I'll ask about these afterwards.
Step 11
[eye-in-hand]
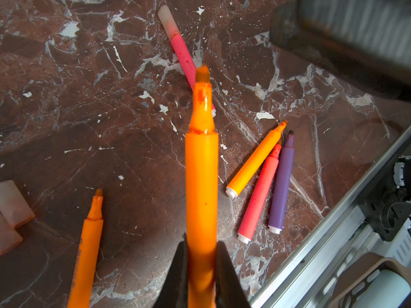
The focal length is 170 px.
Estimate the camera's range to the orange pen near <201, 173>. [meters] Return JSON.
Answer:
{"result_m": 0.074}
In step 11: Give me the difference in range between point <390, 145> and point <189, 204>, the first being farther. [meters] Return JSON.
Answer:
{"result_m": 0.216}
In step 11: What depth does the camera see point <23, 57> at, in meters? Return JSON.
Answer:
{"result_m": 0.167}
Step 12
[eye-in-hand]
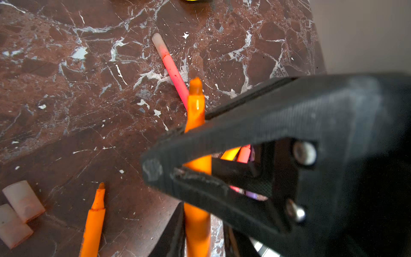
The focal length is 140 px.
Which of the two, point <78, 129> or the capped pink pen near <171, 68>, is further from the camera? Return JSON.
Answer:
{"result": "capped pink pen near <171, 68>"}
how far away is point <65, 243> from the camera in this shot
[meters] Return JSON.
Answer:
{"result_m": 0.150}
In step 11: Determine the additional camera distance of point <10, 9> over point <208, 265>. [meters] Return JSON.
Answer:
{"result_m": 0.089}
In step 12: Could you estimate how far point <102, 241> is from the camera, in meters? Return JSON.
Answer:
{"result_m": 0.159}
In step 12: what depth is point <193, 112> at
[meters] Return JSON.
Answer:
{"result_m": 0.066}
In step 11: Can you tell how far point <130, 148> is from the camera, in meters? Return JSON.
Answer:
{"result_m": 0.182}
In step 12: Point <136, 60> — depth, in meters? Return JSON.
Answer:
{"result_m": 0.216}
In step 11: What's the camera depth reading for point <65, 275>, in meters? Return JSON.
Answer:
{"result_m": 0.152}
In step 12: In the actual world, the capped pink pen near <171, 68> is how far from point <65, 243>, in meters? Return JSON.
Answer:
{"result_m": 0.226}
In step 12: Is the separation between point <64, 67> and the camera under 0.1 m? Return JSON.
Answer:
{"result": false}
